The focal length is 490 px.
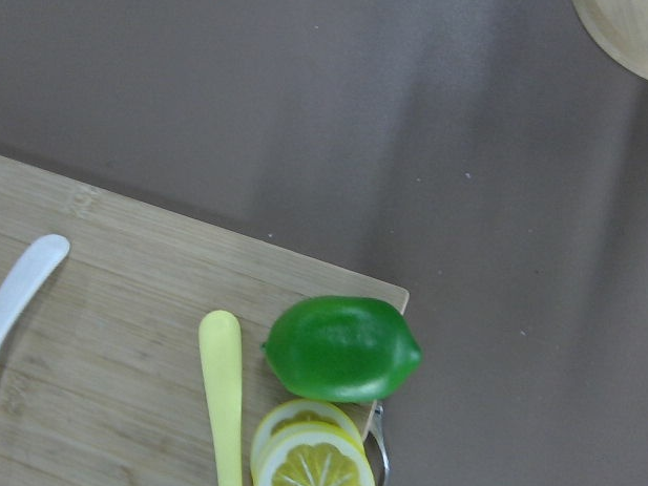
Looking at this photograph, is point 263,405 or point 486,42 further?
point 486,42

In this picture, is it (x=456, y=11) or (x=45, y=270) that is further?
(x=456, y=11)

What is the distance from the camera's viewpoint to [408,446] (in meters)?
0.265

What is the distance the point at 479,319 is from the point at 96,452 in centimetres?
21.9

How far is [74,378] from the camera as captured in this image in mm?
264

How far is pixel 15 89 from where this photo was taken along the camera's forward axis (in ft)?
0.974

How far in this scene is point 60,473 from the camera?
0.852ft

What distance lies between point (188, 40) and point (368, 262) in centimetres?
17.1

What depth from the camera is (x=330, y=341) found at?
21.2 cm

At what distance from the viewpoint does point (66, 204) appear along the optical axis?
0.272 meters

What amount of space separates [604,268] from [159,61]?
0.927 feet

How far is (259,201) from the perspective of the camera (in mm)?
281

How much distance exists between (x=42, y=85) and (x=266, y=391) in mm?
227

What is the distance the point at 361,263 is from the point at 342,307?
2.39 inches

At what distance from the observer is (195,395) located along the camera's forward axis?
0.258m

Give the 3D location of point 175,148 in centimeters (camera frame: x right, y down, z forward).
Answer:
(-8.7, -5.6, 28.7)

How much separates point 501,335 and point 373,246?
86mm

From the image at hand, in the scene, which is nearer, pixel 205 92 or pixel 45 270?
pixel 45 270

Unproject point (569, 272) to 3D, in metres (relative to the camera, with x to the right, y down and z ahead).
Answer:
(0.135, 0.016, 0.267)

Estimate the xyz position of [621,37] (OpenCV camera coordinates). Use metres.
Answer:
(0.164, -0.113, 0.264)

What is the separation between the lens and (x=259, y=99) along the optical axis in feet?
0.937
